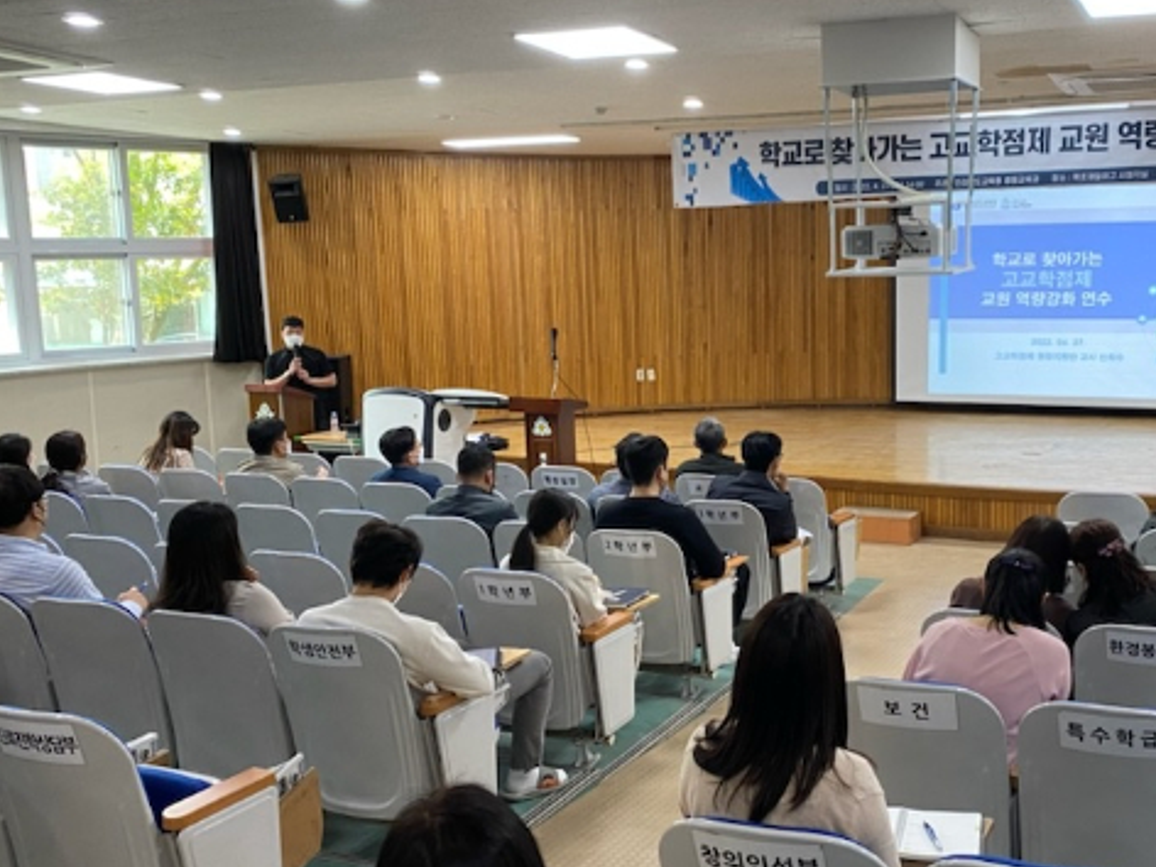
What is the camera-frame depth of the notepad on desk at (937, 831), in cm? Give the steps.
Opposite edges: (893, 830), (985, 835)
Physical size parallel to the image plane ≈ 19.1 cm
Size in the image = sqrt((985 - 893)^2 + (835 - 830)^2) = 92 px
Focal length ≈ 1240 px
Depth = focal length * physical size / size in the image = 1240 * 19.1 / 92 = 257.4 cm
